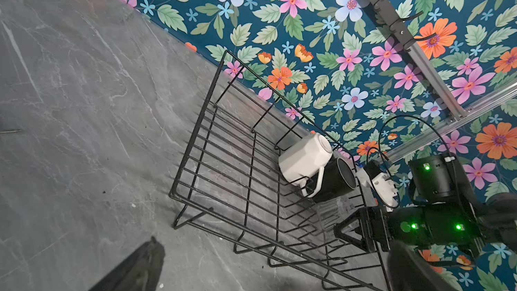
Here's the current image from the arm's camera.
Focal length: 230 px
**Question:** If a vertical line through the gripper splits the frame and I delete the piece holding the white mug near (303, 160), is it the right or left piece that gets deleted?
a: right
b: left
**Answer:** a

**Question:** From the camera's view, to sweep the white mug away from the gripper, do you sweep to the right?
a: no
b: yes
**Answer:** b

